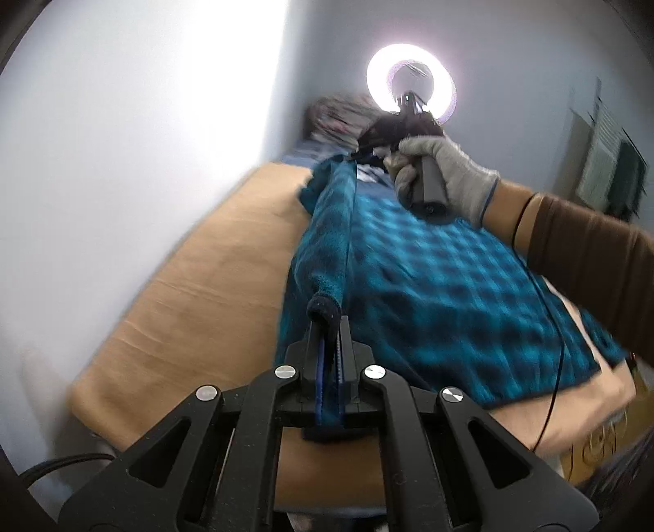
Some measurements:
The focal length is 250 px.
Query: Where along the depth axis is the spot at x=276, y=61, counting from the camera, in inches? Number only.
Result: 20.4
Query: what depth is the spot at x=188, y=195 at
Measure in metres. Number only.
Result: 0.330
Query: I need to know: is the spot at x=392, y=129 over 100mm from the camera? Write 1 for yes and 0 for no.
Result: 1
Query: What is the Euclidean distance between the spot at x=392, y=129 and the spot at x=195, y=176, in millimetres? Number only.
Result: 293
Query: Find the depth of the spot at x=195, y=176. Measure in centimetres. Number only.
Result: 34.0
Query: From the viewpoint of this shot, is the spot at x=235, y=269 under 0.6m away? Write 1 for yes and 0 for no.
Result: 1
